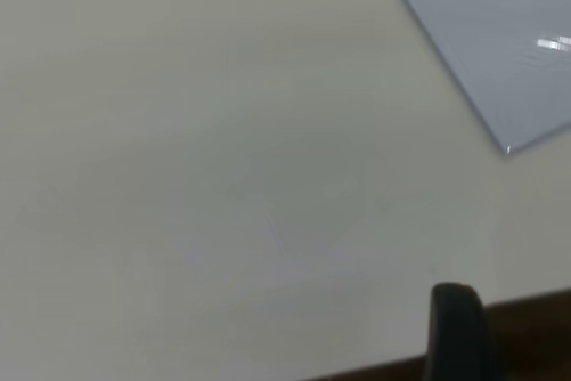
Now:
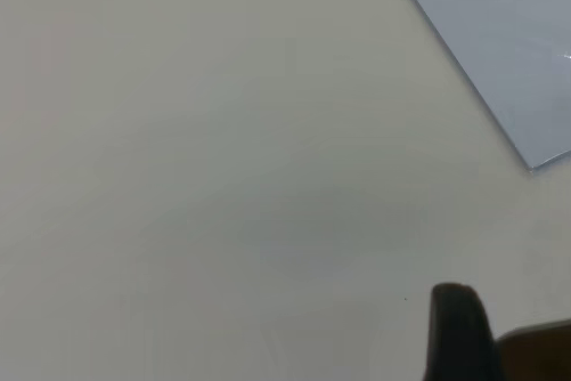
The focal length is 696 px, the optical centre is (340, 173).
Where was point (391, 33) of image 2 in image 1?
[373, 19]
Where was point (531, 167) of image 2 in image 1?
[507, 150]
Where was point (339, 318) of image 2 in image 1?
[330, 299]
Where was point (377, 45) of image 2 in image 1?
[360, 31]
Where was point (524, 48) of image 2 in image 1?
[501, 33]
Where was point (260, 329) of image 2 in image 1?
[258, 310]
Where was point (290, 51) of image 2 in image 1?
[275, 39]
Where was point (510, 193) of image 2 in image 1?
[487, 176]
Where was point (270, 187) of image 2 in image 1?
[262, 175]
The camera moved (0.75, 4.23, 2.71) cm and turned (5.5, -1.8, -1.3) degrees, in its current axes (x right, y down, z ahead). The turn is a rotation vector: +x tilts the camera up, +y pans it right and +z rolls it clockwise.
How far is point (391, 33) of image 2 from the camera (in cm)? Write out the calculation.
Match in image 1: (373, 19)
Lens distortion: small
Corrected for the turn = (373, 19) rotated by (-5.5, 1.8, 1.3) degrees = (397, 89)
Disparity in y = 89 - 33 = 56 px
Pixels from centre = 89 - 173 = -84 px
Depth = (focal length * move down - pixels from centre * move ahead) / disparity = (696 * 4.23 - (-84) * 2.71) / 56 = (2944.08 - (-227.64)) / 56 = 3171.72 / 56 = 56.6 cm
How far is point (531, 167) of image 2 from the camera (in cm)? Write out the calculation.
Match in image 1: (507, 150)
Lens distortion: small
Corrected for the turn = (507, 150) rotated by (-5.5, 1.8, 1.3) degrees = (530, 221)
Disparity in y = 221 - 167 = 54 px
Pixels from centre = 221 - 173 = 48 px
Depth = (focal length * move down - pixels from centre * move ahead) / disparity = (696 * 4.23 - 48 * 2.71) / 54 = (2944.08 - 130.08) / 54 = 2814 / 54 = 52.1 cm
